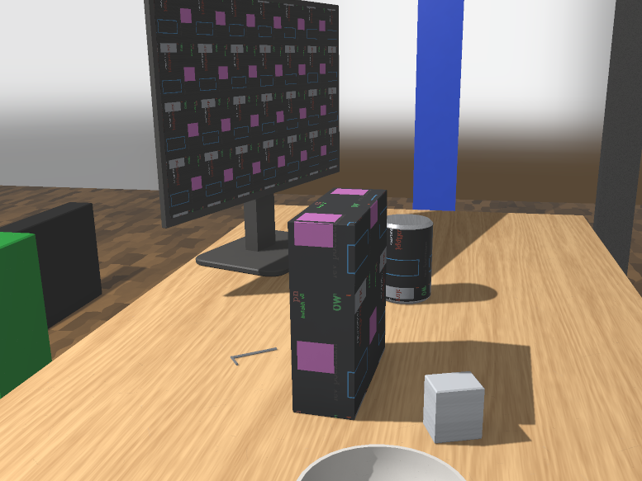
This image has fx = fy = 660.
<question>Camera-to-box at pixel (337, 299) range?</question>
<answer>Approximately 58.1 cm.</answer>
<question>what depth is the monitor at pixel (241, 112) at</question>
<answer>Roughly 100.9 cm from the viewpoint.</answer>
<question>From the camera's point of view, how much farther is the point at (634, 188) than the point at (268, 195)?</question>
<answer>152.2 cm behind.</answer>
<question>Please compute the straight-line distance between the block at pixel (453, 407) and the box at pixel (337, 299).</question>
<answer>Around 13.4 cm.</answer>
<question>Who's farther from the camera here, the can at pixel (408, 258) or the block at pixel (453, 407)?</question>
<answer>It would be the can.</answer>
